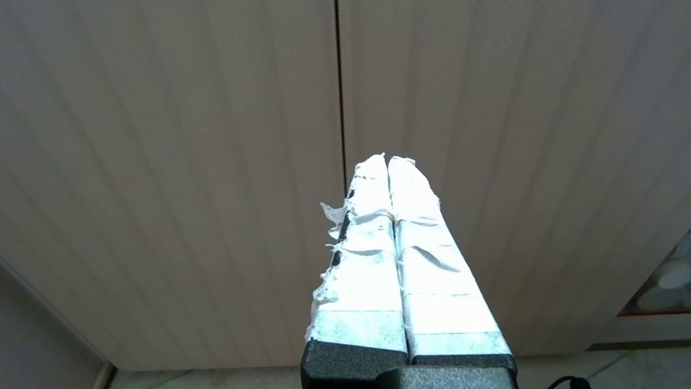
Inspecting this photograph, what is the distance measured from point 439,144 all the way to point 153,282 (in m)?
0.409

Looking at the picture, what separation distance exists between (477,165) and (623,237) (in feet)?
0.787

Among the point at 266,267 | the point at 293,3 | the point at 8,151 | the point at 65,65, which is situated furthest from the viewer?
the point at 266,267

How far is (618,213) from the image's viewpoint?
44.6 cm

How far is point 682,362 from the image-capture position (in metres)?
0.727

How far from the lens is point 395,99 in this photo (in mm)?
340

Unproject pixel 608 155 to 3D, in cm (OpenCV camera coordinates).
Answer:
(26.2, -3.9, 38.7)

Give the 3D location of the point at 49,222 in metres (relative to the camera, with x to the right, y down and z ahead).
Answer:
(-0.332, 0.031, 0.449)

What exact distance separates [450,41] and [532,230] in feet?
0.873

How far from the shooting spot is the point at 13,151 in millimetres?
379

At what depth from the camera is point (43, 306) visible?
60.9cm

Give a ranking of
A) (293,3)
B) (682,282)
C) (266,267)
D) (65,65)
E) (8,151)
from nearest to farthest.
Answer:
(293,3) → (65,65) → (8,151) → (266,267) → (682,282)

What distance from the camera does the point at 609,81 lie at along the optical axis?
0.332m

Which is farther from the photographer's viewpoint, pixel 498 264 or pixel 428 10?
pixel 498 264

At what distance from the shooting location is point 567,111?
1.151ft

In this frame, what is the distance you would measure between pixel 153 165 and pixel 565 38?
1.247ft

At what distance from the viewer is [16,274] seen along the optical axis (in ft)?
1.824

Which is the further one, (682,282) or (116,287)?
(682,282)

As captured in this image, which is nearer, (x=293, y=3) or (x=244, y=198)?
(x=293, y=3)

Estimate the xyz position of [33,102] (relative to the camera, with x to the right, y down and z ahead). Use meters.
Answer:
(-0.266, -0.079, 0.342)

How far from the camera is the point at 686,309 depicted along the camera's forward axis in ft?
2.290

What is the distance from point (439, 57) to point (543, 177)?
0.183 metres

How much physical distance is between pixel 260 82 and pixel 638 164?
0.380 m
